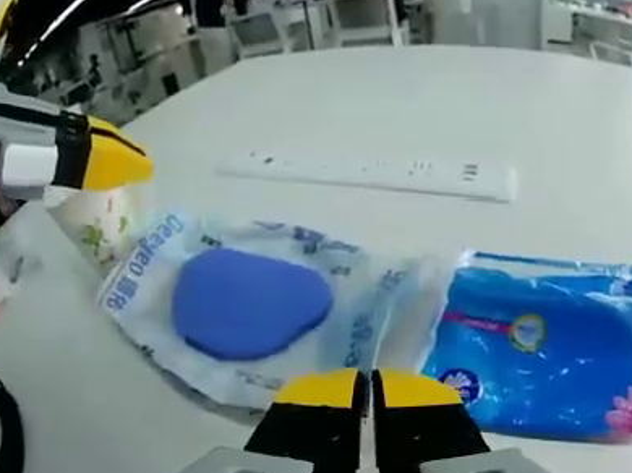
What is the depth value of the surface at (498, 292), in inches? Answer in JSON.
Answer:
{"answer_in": 5.3}
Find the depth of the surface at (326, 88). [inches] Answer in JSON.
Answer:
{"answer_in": 20.3}
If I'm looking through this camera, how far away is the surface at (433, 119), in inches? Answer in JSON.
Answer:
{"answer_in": 14.1}
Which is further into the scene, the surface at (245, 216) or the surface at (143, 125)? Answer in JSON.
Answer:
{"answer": "surface at (143, 125)"}
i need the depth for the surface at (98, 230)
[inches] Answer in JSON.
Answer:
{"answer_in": 9.1}
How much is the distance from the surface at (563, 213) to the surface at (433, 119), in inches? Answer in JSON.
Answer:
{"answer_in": 7.9}
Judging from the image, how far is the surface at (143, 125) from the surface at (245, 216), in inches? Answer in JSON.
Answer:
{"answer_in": 19.2}
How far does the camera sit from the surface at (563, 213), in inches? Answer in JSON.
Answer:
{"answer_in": 8.0}
